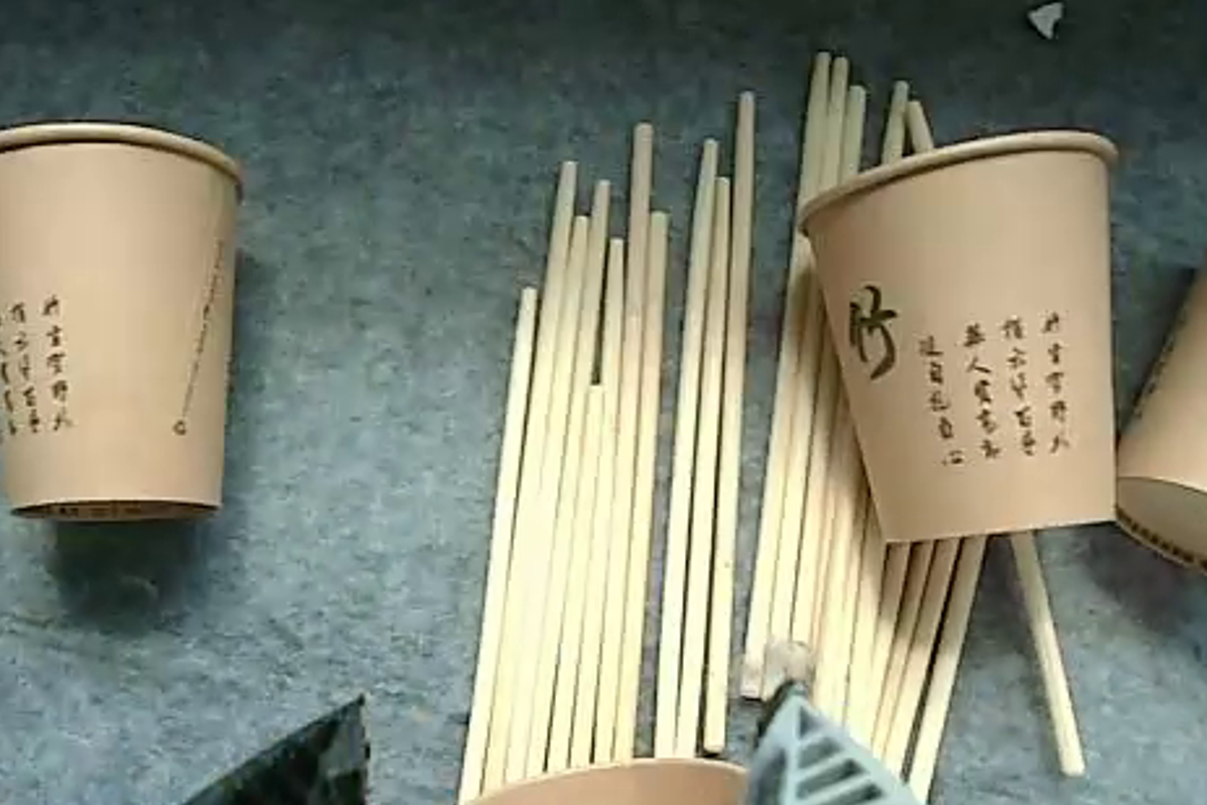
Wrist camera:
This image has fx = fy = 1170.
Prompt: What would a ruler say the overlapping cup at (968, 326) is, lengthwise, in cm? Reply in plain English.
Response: Along its longest axis, the overlapping cup at (968, 326) measures 9.4 centimetres.

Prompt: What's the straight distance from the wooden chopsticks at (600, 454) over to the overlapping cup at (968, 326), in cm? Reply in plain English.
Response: A straight line from the wooden chopsticks to the overlapping cup at (968, 326) would be 9.9 centimetres long.

